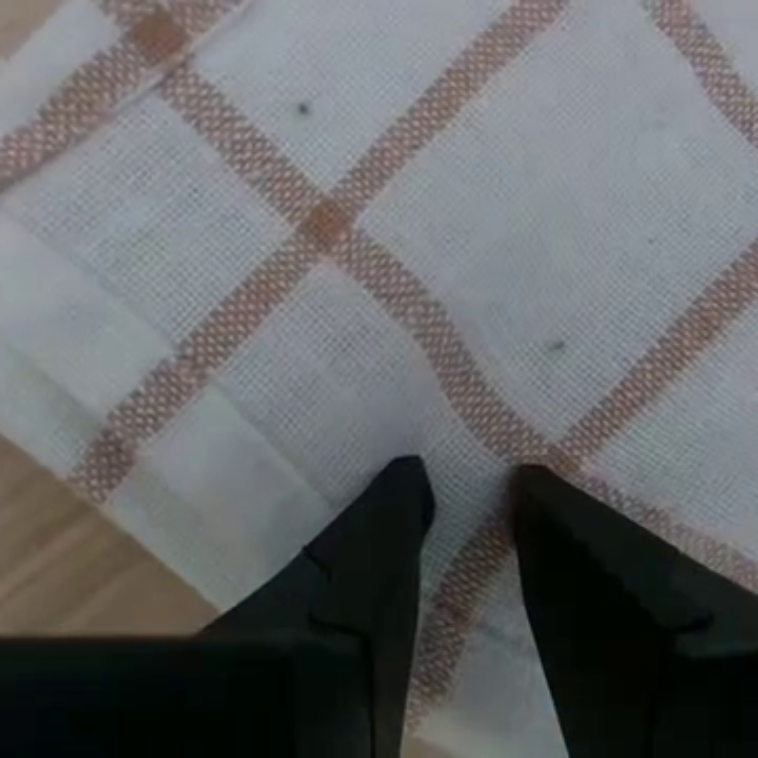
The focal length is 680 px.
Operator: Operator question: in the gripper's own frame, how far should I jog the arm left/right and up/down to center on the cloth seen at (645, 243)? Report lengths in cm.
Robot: right: 2.7 / up: 4.0
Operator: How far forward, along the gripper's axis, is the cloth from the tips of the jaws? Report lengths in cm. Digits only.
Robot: 1.3
